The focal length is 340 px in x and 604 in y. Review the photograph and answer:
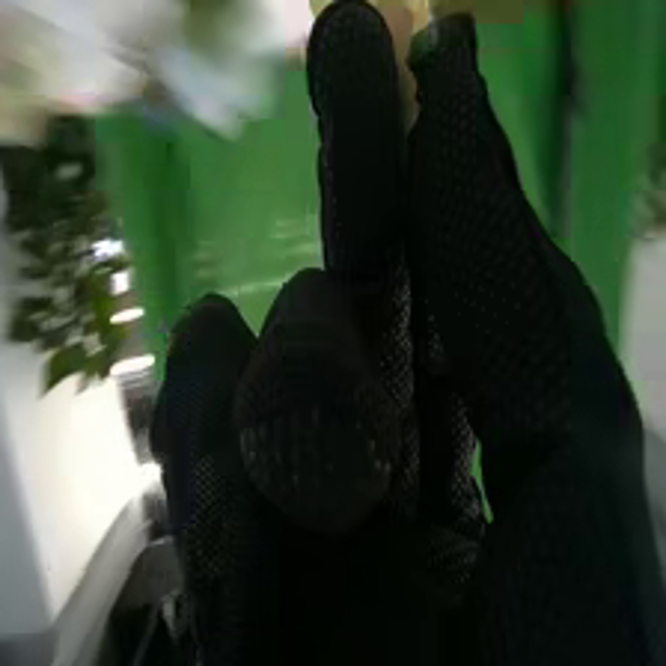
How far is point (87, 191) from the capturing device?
2.359 metres

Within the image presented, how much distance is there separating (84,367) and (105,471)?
75.0cm

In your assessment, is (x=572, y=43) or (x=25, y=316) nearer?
(x=572, y=43)

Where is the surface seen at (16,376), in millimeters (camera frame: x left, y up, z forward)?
(2207, -177, 2299)

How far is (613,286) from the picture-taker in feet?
4.110

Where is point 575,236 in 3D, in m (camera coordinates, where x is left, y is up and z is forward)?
(-0.905, 0.201, 1.262)

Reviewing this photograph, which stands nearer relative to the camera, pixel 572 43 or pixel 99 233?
pixel 572 43

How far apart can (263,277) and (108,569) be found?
105.69 inches

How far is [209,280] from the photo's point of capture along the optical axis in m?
1.218

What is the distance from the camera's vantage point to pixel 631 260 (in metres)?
1.214

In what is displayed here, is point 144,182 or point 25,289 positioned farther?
point 25,289

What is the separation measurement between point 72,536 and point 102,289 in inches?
45.26

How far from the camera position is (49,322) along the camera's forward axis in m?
2.417

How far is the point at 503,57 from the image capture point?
116.6 cm

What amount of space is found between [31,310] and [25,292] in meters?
0.077

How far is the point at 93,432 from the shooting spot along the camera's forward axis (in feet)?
9.482

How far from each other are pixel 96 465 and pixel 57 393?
51.1cm

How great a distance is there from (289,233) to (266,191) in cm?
11.5

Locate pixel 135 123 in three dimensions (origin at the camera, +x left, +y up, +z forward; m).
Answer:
(0.676, 0.392, 1.121)

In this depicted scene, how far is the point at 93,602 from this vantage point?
2.698 metres

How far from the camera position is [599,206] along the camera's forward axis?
47.96 inches
